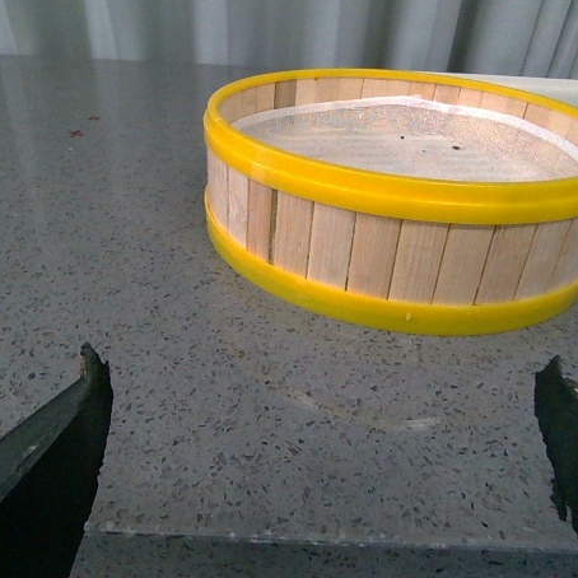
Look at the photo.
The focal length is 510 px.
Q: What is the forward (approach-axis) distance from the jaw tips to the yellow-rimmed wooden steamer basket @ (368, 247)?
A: 102 mm along the approach axis.
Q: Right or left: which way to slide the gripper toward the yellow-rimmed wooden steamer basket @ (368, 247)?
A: Looks like right.
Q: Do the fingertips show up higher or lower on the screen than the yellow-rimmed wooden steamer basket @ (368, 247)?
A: In the picture, the fingertips appear lower than the yellow-rimmed wooden steamer basket @ (368, 247).
